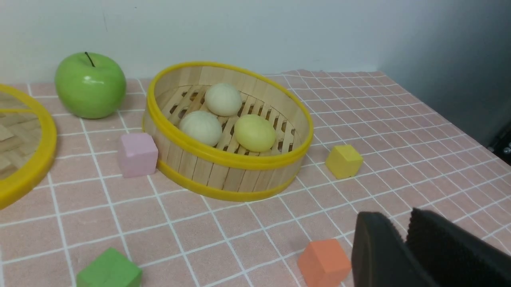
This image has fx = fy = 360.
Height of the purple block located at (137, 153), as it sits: 1.4 inches
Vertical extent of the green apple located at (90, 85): 2.8 inches
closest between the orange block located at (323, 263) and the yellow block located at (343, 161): The orange block
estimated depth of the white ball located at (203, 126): 16.5 inches
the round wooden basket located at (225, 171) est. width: 7.8 inches
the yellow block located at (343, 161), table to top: 1.4 inches
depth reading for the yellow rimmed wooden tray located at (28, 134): 14.9 inches
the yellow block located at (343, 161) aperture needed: 2.0 inches
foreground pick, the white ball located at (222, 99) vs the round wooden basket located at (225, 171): The round wooden basket
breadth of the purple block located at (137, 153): 1.7 inches
